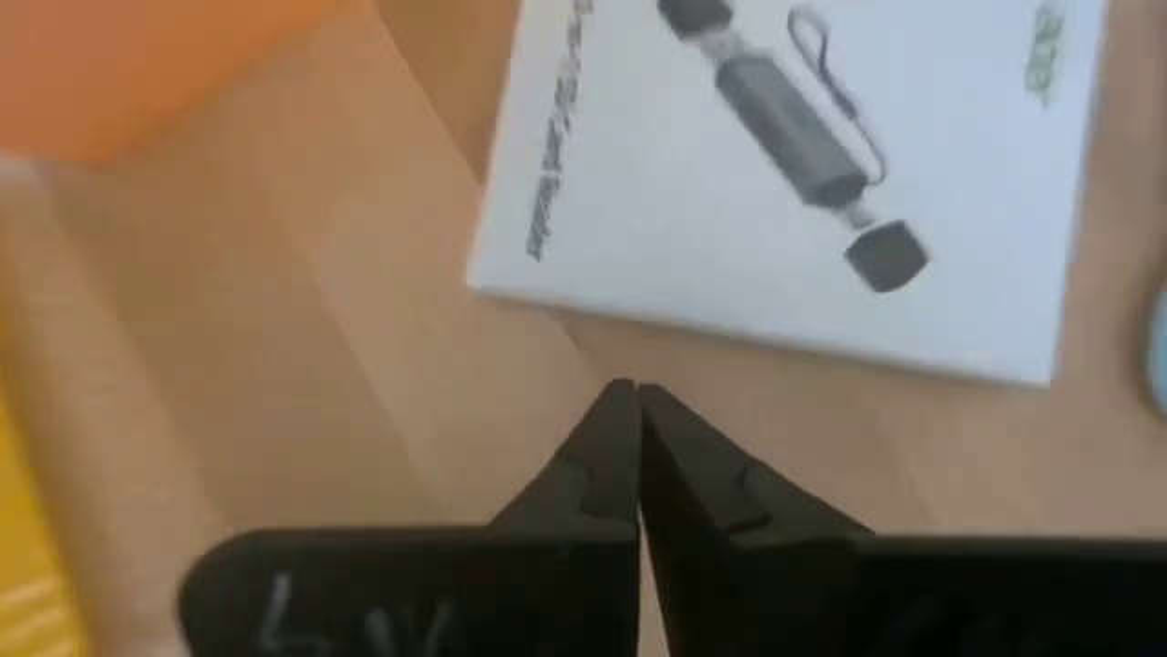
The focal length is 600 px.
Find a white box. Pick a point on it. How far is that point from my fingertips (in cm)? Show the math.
Where the fingertips would meet: at (640, 430), depth ≈ 10.9 cm
White box: at (690, 208), depth ≈ 12.4 cm
Ahead = object depth - fingertip depth = 12.4 - 10.9 = 1.5 cm
Right of the fingertips ≈ 1.2 cm
Down from the fingertips ≈ -4.3 cm
Straight-line distance = √(ahead² + right² + down²) = √(1.5² + 1.2² + (-4.3)²) = 4.7 cm
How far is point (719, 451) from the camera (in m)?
0.080
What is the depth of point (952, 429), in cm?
12.4
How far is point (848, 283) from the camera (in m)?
0.120
